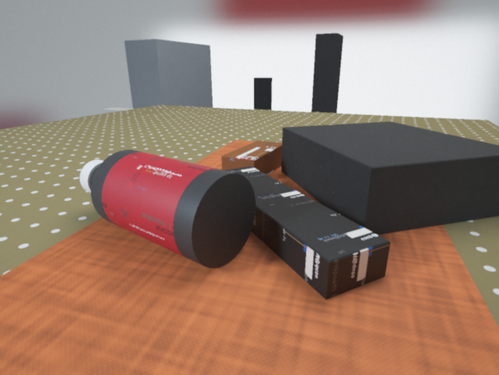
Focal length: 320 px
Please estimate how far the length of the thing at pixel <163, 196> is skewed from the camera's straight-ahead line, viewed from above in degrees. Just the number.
53
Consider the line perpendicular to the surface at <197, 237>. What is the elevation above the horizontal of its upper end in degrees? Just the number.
0
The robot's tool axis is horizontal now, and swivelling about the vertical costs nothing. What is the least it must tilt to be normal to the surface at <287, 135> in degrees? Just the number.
0
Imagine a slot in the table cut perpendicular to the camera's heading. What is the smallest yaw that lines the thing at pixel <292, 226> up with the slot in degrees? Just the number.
63
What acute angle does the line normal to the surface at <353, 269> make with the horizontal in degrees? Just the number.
0
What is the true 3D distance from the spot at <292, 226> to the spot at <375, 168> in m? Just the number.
0.07
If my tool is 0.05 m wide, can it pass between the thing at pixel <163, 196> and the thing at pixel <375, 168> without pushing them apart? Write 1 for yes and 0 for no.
1
